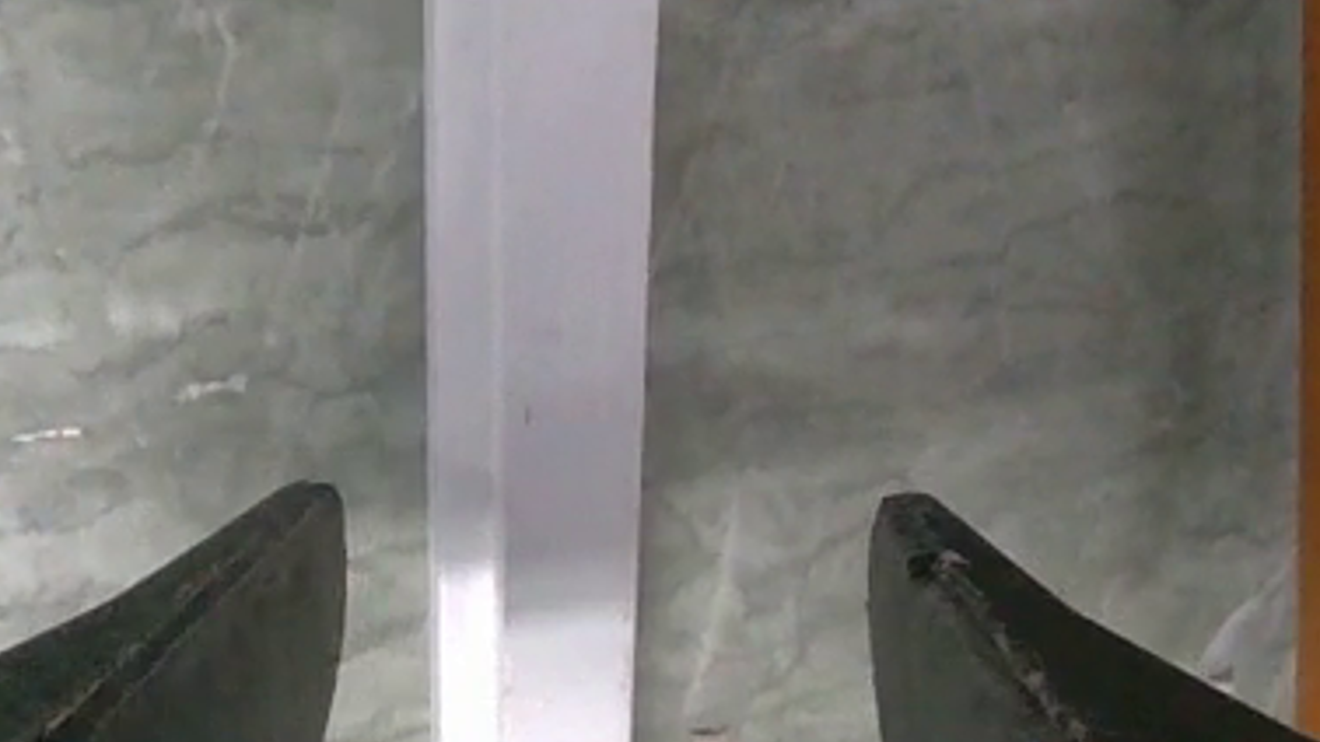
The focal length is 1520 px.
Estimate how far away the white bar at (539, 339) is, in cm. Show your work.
Real size ≈ 2.4 cm
Endpoints: (428, 339), (645, 339)
Size in pixels = 645 − 428 = 217 px
Depth = focal length × real size / size in pixels = 1520 × 2.4 / 217 = 16.8 cm
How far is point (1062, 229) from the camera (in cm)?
18.9
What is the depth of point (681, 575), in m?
0.188
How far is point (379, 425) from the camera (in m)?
0.171
